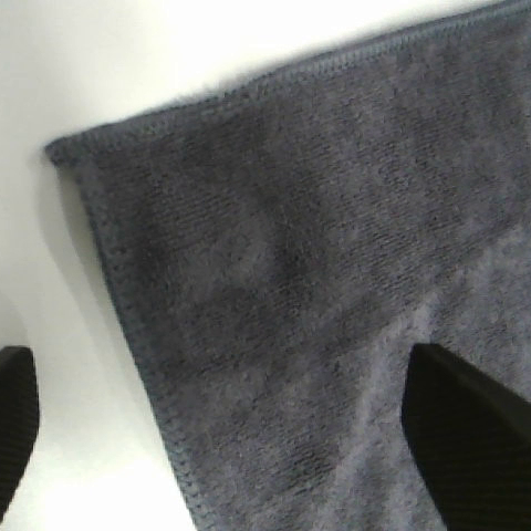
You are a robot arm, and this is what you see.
Operator: How far across, left or right, is the dark towel located at (368, 201) from the jaws in cm?
Robot: Right: 4.5 cm
Operator: Along the gripper's pointing direction, how far is the fingertip plane from the dark towel located at (368, 201) in cm?
Robot: 5.3 cm
Operator: Up or down, and how much, to bring the fingers in line with the dark towel located at (368, 201) in the wrist camera picture in cm?
Robot: Up: 2.6 cm
